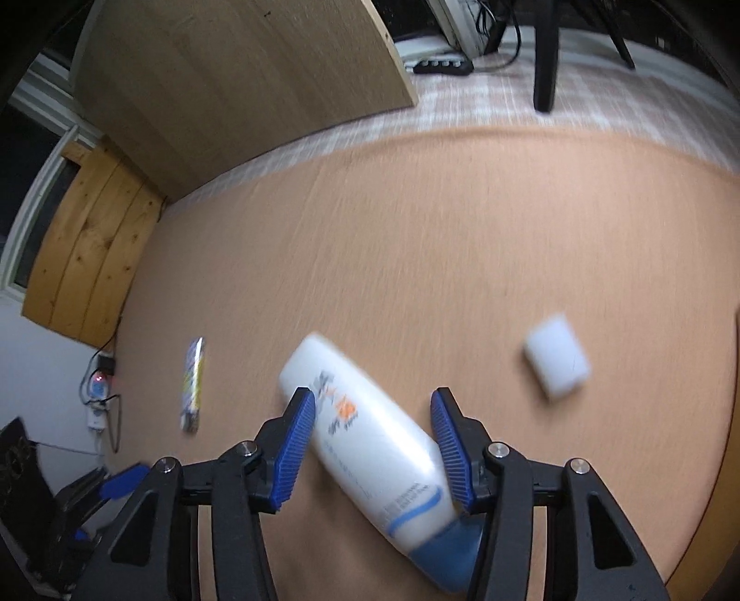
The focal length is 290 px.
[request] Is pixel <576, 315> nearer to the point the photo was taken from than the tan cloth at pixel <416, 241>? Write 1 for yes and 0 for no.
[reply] 1
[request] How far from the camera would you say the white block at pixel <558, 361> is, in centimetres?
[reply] Roughly 9.5 centimetres.
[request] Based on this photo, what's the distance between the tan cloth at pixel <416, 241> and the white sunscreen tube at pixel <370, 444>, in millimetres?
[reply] Roughly 109 millimetres.
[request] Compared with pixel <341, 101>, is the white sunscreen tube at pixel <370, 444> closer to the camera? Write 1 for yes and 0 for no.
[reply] 1
